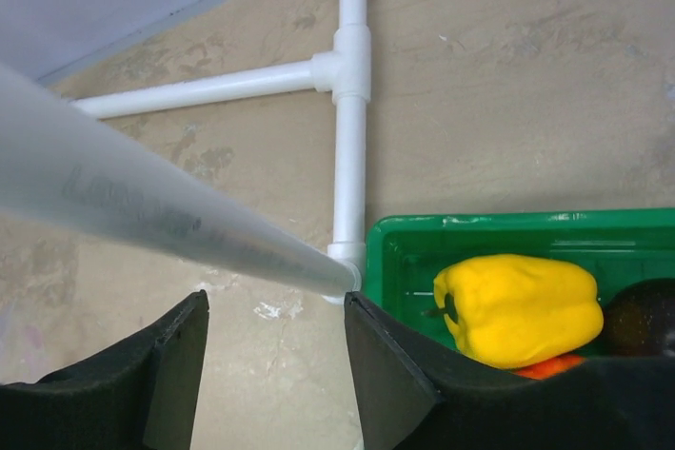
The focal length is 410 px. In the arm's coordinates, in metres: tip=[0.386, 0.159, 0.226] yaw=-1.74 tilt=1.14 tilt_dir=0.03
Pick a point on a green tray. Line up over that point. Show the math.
Green tray: pixel (620, 243)
Spot straight below the gripper: (380, 333)
Gap right in the picture ~ 0.160 m
Gap up in the picture ~ 0.053 m
Picture right, in the arm's axes = (cos(yaw), sin(yaw)) = (cos(-1.74), sin(-1.74)) = (-0.168, -0.986)
Picture up, in the arm's axes = (-sin(yaw), cos(yaw)) = (0.986, -0.168)
Move = gap right * picture right + gap up * picture up = 0.160 * (-0.168, -0.986) + 0.053 * (0.986, -0.168) = (0.025, -0.167) m
New position = tip + move = (0.386, 0.159) + (0.025, -0.167) = (0.411, -0.008) m
Length of the move = sqrt(0.025**2 + (-0.167)**2) = 0.169 m
Lined up before moving (within 0.02 m)? 0.169 >= 0.02, so no
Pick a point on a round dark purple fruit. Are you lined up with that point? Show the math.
Round dark purple fruit: pixel (640, 330)
Spot straight below the gripper: (380, 333)
Gap right in the picture ~ 0.153 m
Gap up in the picture ~ -0.003 m
Picture right, in the arm's axes = (cos(yaw), sin(yaw)) = (cos(-1.74), sin(-1.74)) = (-0.168, -0.986)
Picture up, in the arm's axes = (-sin(yaw), cos(yaw)) = (0.986, -0.168)
Move = gap right * picture right + gap up * picture up = 0.153 * (-0.168, -0.986) + (-0.003) * (0.986, -0.168) = (-0.029, -0.150) m
New position = tip + move = (0.386, 0.159) + (-0.029, -0.150) = (0.357, 0.009) m
Length of the move = sqrt((-0.029)**2 + (-0.150)**2) = 0.153 m
Lined up (within 0.02 m)? 0.153 >= 0.02, so no
